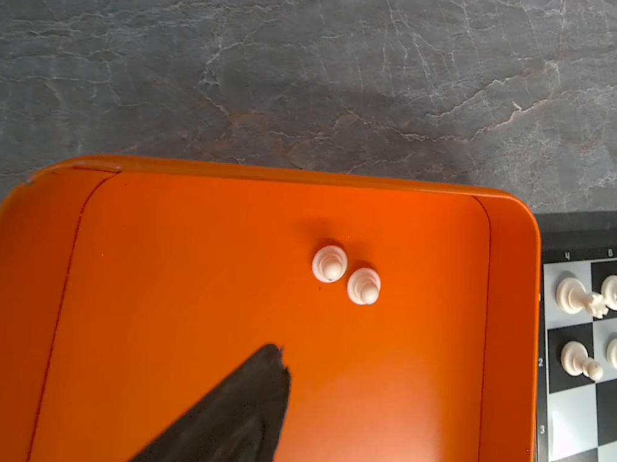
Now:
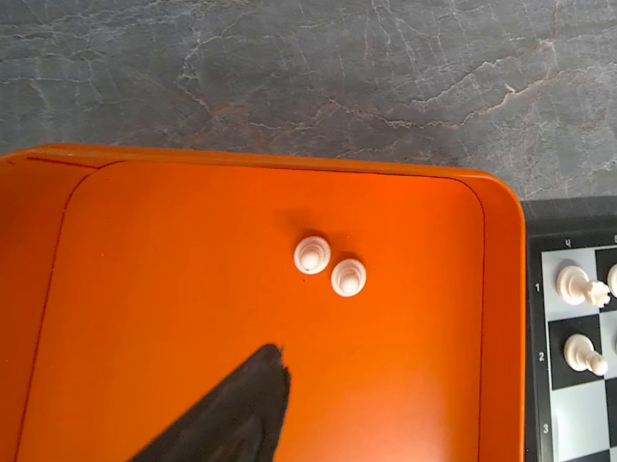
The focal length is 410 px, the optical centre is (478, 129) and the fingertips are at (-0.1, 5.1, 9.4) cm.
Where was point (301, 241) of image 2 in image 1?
[319, 250]
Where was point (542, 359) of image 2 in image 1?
[541, 364]
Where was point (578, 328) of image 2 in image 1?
[573, 336]
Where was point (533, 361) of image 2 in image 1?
[537, 366]
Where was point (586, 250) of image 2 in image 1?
[583, 263]
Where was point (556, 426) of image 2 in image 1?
[552, 427]
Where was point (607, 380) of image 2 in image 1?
[597, 384]
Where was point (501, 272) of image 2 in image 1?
[508, 284]
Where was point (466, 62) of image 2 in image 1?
[477, 79]
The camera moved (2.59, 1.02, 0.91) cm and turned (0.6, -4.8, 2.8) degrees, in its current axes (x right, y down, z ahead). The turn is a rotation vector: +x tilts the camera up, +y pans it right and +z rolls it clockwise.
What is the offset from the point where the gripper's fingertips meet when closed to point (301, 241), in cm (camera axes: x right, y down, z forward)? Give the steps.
Match in image 1: (319, 250)
Lens distortion: small
With the camera's turn undone = (319, 250) rotated by (-0.6, 4.8, -2.8) degrees = (363, 258)
Parallax in x = 363 − 301 = 62 px
Pixels from centre = 363 − 478 = -115 px
Depth = (focal length × move right − pixels from centre × move ahead) ÷ parallax = (410 × 2.59 − (-115) × 0.91) ÷ 62 = (1061.9 − (-104.65)) ÷ 62 = 1166.55 ÷ 62 = 18.8 cm
Right of the camera ≈ -8.1 cm
Down from the camera ≈ 4.8 cm
From the fingertips = (right, down, depth) − fingertips = (-8.1, 4.8, 18.8) − (-0.1, 5.1, 9.4) = (-8.0, -0.3, 9.4) cm
Between the fingers? no
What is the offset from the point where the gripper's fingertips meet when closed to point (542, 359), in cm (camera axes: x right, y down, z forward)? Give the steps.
Match in image 1: (541, 364)
Lens distortion: small
With the camera's turn undone = (541, 364) rotated by (-0.6, 4.8, -2.8) degrees = (589, 370)
Parallax in x = 589 − 542 = 47 px
Pixels from centre = 589 − 478 = 111 px
Depth = (focal length × move right − pixels from centre × move ahead) ÷ parallax = (410 × 2.59 − 111 × 0.91) ÷ 47 = (1061.9 − 101.01) ÷ 47 = 960.89 ÷ 47 = 20.4 cm
Right of the camera ≈ 3.2 cm
Down from the camera ≈ 10.7 cm
From the fingertips = (right, down, depth) − fingertips = (3.2, 10.7, 20.4) − (-0.1, 5.1, 9.4) = (3.3, 5.6, 11.0) cm
Between the fingers? no
